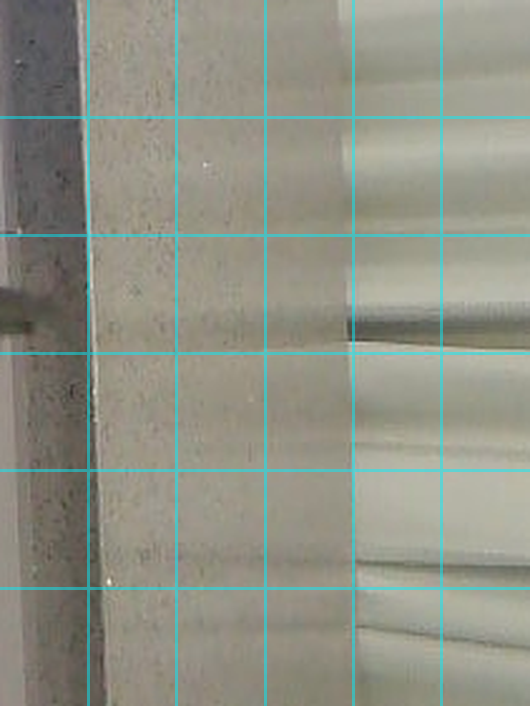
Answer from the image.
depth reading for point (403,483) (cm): 119.6
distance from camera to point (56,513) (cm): 59.9
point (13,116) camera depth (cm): 58.4
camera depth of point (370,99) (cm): 116.4
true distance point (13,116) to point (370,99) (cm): 63.3
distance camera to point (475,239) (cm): 115.9
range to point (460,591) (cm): 119.8
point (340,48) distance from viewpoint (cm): 113.6
